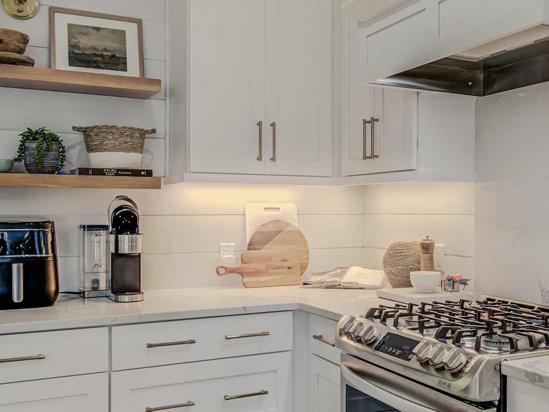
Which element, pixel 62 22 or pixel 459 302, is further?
pixel 62 22

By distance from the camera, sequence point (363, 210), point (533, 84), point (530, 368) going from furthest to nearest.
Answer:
point (363, 210)
point (533, 84)
point (530, 368)

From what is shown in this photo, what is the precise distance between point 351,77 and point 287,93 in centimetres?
30

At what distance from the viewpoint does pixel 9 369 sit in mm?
2222

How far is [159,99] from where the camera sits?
3.09 meters

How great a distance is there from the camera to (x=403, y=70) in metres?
2.13

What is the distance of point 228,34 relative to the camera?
9.37ft

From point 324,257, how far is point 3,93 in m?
1.66

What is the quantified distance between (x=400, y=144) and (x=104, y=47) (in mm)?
1413

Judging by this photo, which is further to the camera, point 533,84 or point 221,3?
point 221,3

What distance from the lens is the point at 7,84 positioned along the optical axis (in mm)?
2778

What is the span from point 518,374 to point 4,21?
8.12 ft

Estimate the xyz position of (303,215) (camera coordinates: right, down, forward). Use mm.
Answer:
(161, 48, 3312)

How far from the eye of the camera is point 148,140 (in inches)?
120

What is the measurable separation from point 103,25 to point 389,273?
169cm

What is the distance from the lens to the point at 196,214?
311 cm

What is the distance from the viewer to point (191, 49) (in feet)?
9.18

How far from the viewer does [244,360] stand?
2.53 meters

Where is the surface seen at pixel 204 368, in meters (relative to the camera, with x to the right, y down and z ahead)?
(-0.26, 0.62, 2.47)

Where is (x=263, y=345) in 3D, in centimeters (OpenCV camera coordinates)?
(-4, 56, 256)

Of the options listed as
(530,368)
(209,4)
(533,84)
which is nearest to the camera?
(530,368)

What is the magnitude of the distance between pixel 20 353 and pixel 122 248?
0.58 meters
